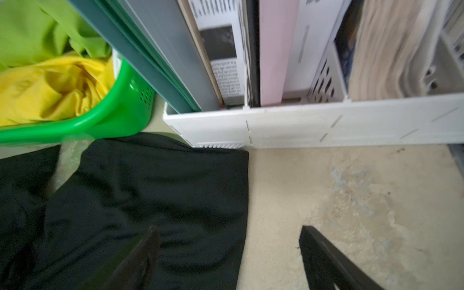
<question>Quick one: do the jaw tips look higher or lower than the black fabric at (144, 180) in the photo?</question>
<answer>In the photo, the jaw tips appear lower than the black fabric at (144, 180).</answer>
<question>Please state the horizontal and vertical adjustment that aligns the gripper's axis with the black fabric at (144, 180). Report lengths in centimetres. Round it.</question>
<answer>To center the black fabric at (144, 180) on the tool axis, the gripper moves 13 cm left and 6 cm down.</answer>
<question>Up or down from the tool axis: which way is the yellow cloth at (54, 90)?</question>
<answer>In the end effector's frame, pointing straight at the yellow cloth at (54, 90) requires the gripper to move up.</answer>
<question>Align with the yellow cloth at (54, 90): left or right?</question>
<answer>I'm going with left.</answer>
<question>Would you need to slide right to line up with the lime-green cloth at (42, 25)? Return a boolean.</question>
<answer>false</answer>
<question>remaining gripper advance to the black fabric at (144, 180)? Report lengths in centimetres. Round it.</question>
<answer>I'd say 13 cm.</answer>
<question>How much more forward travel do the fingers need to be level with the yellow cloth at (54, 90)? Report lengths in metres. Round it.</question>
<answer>Approx. 0.12 m.</answer>
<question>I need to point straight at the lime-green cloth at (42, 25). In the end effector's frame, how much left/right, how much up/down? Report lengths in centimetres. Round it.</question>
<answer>It's 22 cm left and 12 cm up in the gripper's frame.</answer>
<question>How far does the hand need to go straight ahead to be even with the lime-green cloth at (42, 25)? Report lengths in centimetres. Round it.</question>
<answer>About 16 cm along the axis.</answer>
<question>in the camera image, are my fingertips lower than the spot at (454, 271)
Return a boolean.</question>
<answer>False.</answer>
